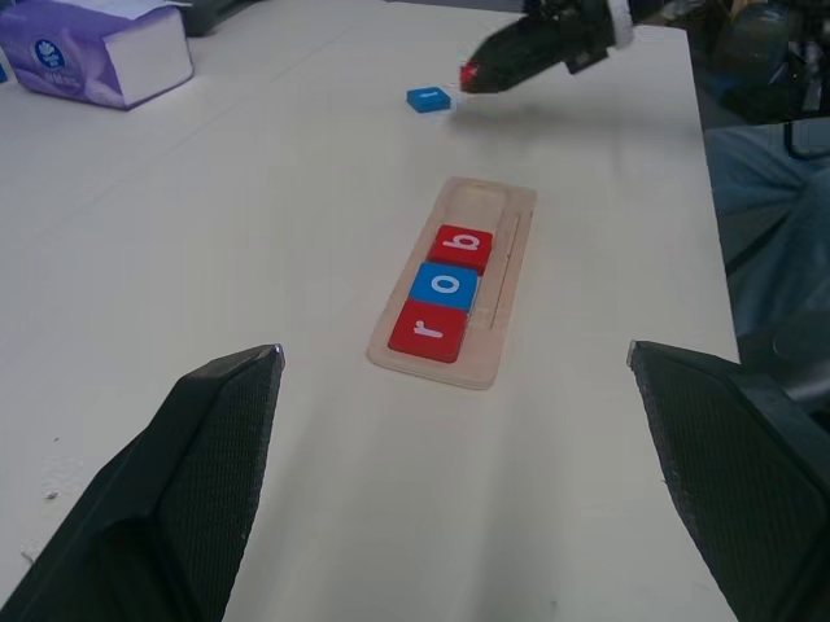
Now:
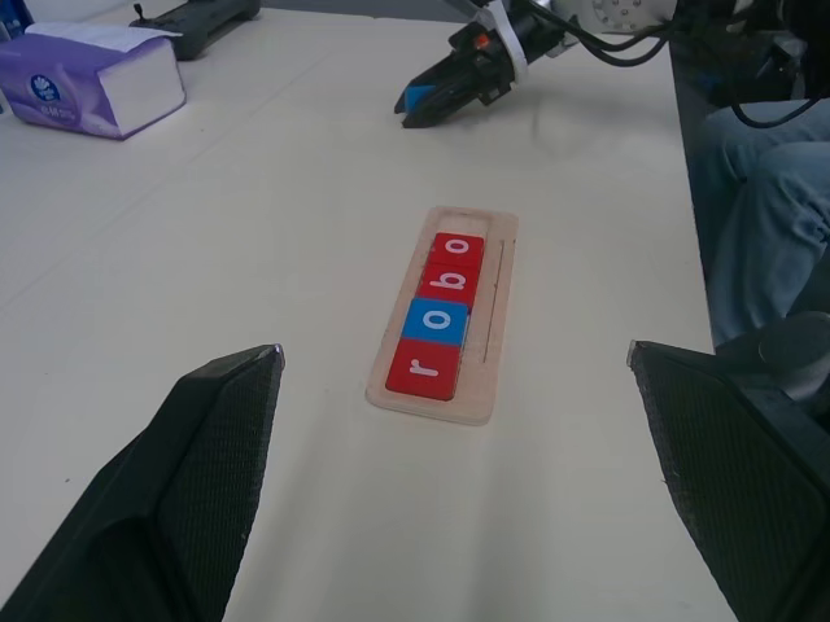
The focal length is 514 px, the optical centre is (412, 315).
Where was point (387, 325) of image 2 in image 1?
[391, 290]
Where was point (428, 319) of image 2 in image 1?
[436, 283]
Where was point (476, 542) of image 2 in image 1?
[479, 505]
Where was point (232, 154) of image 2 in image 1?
[238, 125]
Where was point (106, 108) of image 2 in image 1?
[112, 75]
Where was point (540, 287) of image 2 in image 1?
[550, 256]
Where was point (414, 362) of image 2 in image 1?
[419, 323]
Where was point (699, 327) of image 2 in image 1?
[716, 300]
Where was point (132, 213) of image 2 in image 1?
[134, 177]
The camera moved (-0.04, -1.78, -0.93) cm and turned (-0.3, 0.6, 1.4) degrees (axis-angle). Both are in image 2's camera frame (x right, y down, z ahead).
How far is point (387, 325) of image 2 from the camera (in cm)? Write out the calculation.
Match in image 1: (391, 290)
Lens distortion: small
With the camera's turn undone = (391, 290) rotated by (0.3, -0.6, -1.4) degrees = (385, 288)
Disparity in y = 288 - 325 = -37 px
Pixels from centre = 288 - 315 = -27 px
Depth = (focal length · move down - pixels from centre · move ahead) / disparity = (514 · (-1.78) - (-27) · (-0.93)) / (-37) = (-914.92 - 25.11) / (-37) = -940.03 / (-37) = 25.4 cm
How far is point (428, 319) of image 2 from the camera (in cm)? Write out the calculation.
Match in image 1: (436, 283)
Lens distortion: small
With the camera's turn undone = (436, 283) rotated by (0.3, -0.6, -1.4) degrees = (430, 280)
Disparity in y = 280 - 319 = -39 px
Pixels from centre = 280 - 315 = -35 px
Depth = (focal length · move down - pixels from centre · move ahead) / disparity = (514 · (-1.78) - (-35) · (-0.93)) / (-39) = (-914.92 - 32.55) / (-39) = -947.47 / (-39) = 24.3 cm
